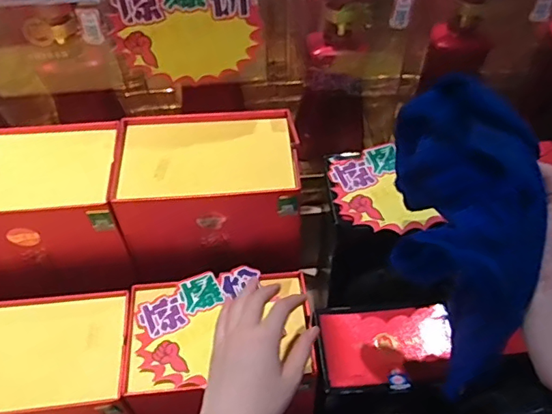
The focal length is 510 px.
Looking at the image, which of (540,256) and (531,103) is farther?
(531,103)

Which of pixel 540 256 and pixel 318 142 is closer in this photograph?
pixel 540 256

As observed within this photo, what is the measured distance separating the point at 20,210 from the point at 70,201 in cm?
4.6

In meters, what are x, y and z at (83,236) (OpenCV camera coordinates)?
(-0.190, 0.030, 0.508)

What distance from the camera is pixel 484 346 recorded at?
16.35 inches

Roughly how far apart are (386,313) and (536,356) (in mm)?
182

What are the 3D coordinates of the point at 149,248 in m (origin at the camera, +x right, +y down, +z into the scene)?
(-0.132, 0.044, 0.532)

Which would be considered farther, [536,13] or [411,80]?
[411,80]

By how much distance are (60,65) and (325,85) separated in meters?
0.32

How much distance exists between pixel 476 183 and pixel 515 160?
0.03 meters

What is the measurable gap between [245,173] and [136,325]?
0.618 feet

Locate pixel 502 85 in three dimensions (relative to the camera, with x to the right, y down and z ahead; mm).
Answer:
(319, -168, 728)

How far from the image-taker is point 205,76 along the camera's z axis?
1.860 feet

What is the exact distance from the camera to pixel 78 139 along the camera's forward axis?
545 mm

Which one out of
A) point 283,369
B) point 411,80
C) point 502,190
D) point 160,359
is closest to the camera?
point 502,190

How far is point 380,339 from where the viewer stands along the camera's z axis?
53.4 cm

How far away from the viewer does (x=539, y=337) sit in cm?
39.4

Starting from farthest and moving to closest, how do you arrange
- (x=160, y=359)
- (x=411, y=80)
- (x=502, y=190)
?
1. (x=411, y=80)
2. (x=160, y=359)
3. (x=502, y=190)

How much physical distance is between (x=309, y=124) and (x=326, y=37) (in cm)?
10.8

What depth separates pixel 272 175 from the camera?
522 mm

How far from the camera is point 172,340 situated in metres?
0.49

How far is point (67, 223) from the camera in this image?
1.627 ft

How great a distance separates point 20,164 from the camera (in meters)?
0.53
